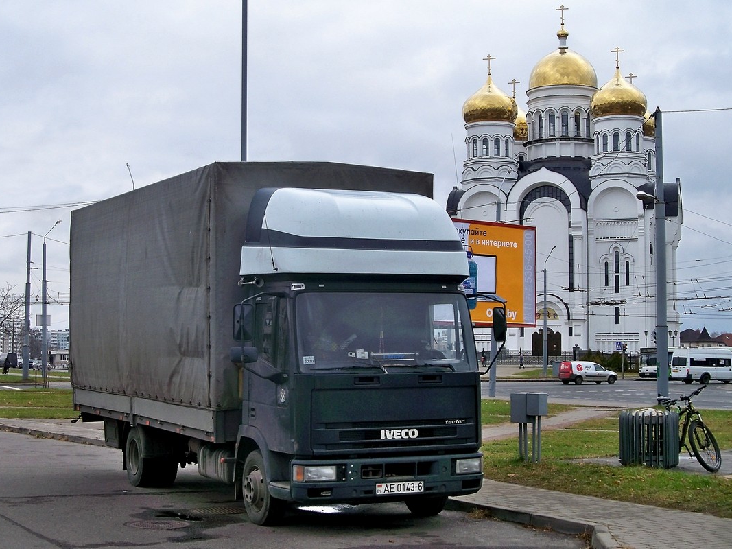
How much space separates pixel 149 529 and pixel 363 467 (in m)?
2.34

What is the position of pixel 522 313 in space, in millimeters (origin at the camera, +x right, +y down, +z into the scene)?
(4388, 1107, 28238)

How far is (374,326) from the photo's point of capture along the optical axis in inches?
368

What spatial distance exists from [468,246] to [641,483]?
49.7 ft

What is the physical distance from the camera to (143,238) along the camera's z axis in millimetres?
12281

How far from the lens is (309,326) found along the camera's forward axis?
9189mm

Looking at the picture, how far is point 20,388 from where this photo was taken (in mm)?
44980

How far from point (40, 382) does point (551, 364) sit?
41.4m

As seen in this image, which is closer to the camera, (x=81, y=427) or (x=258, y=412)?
(x=258, y=412)

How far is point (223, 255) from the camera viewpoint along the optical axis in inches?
404

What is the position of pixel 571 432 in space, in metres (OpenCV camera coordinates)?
(4.34, 3.33, 21.22)

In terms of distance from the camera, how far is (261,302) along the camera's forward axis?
9.67 m

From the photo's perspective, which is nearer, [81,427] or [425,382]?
[425,382]

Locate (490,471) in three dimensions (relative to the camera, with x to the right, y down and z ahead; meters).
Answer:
(1.69, 2.66, 13.63)

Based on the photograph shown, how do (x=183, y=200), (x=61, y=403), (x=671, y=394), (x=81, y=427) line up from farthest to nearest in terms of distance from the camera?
(x=671, y=394) > (x=61, y=403) > (x=81, y=427) > (x=183, y=200)

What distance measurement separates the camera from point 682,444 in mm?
13668

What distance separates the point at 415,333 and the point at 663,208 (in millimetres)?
12057

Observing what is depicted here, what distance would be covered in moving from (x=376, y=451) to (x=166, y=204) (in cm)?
419

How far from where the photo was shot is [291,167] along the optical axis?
10619 mm

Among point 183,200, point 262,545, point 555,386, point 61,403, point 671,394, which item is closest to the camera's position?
point 262,545

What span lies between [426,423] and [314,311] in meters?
1.47

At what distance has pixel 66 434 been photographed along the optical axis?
21252 millimetres

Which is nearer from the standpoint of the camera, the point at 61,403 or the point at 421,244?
the point at 421,244
